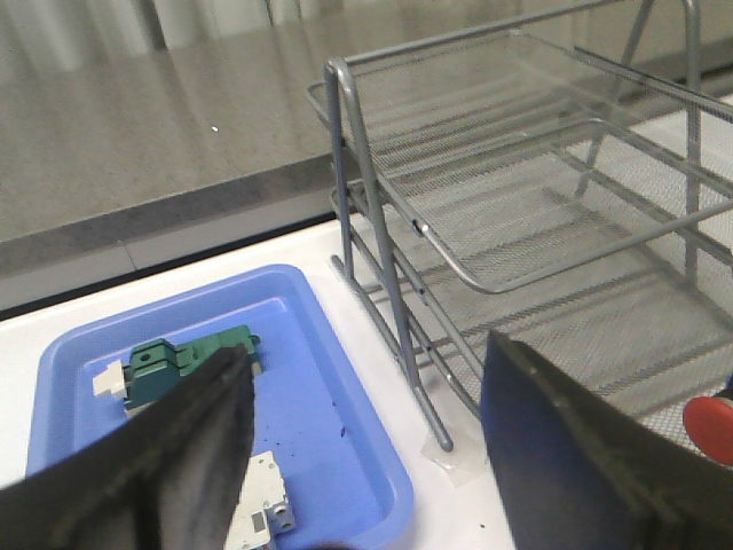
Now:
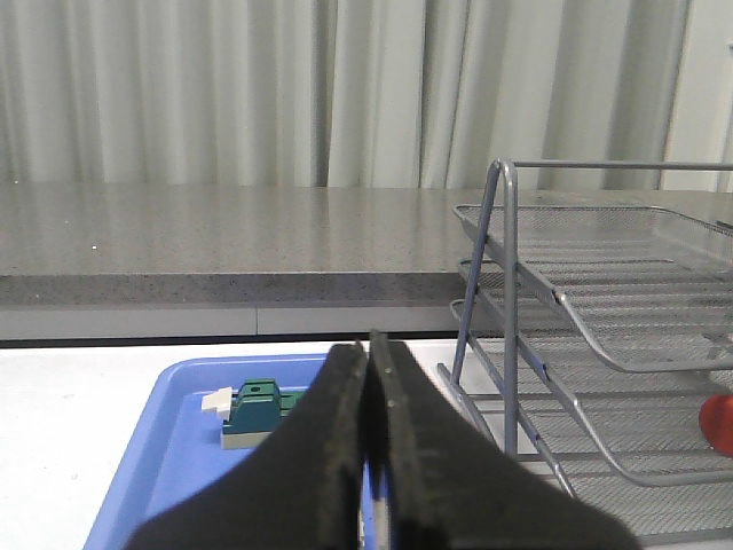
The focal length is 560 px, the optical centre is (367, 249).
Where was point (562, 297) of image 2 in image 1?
[424, 227]
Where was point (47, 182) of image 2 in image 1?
out of view
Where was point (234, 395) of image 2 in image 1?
[125, 367]
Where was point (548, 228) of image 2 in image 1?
[410, 89]
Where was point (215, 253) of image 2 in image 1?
[56, 193]
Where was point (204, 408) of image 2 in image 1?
[97, 392]
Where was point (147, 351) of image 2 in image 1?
[20, 323]
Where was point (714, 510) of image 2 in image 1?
[592, 353]
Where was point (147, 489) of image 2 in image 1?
hidden
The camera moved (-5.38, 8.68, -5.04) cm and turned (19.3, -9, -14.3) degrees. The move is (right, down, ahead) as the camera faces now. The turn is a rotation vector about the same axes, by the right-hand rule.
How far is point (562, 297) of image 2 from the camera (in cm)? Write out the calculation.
Same point in image 1: (424, 227)
Lens distortion: small
With the camera's turn undone = (424, 227) rotated by (-19.3, 9, 14.3) degrees = (499, 450)
Parallax in y = 450 − 297 = 153 px
Pixels from centre = 450 − 249 = 201 px
Depth = (focal length × move down − pixels from centre × move ahead) ÷ parallax = (560 × 8.68 − 201 × (-5.04)) ÷ 153 = (4860.8 − (-1013.04)) ÷ 153 = 5873.84 ÷ 153 = 38.4 cm
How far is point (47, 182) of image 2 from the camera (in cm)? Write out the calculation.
Same point in image 1: out of view, so can't triangulate
Estimated depth ≈ 124.0 cm
